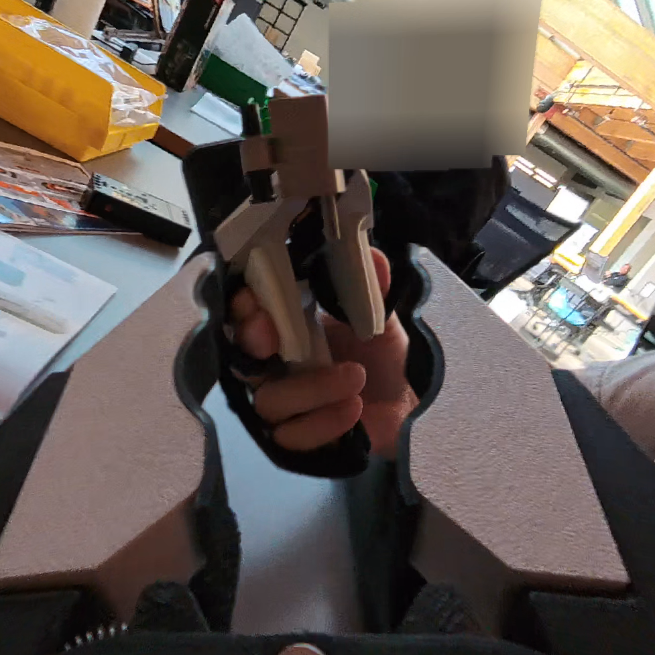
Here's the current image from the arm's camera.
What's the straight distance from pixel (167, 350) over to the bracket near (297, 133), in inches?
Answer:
2.7 inches
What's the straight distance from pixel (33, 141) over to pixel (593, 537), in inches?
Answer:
27.3 inches
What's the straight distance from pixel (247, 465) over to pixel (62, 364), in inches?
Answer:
5.1 inches
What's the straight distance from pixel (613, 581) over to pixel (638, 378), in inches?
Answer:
17.5 inches
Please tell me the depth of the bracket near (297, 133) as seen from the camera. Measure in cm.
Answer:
13.5 centimetres
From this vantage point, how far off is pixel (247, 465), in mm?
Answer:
348 millimetres
